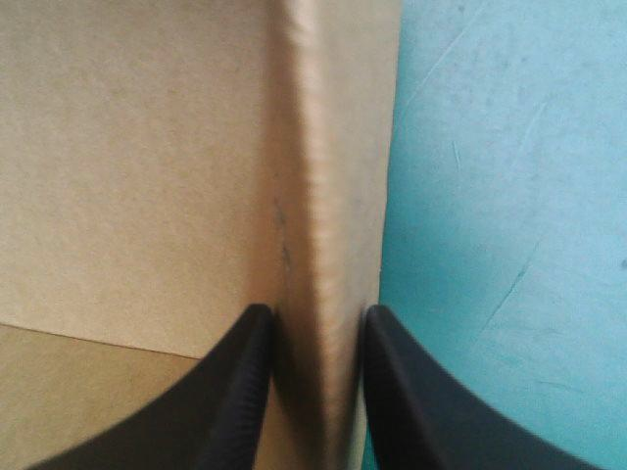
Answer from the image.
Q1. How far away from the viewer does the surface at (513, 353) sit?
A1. The surface at (513, 353) sits about 198 millimetres away.

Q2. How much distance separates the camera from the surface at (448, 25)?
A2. Roughly 194 millimetres.

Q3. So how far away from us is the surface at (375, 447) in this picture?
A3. Around 106 millimetres.

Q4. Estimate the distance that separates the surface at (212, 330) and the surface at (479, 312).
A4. Roughly 115 millimetres in a straight line.

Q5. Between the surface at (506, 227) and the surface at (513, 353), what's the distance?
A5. I get 52 millimetres.

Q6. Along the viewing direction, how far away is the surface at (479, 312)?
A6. Roughly 200 millimetres.

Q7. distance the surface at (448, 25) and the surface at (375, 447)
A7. About 159 millimetres apart.

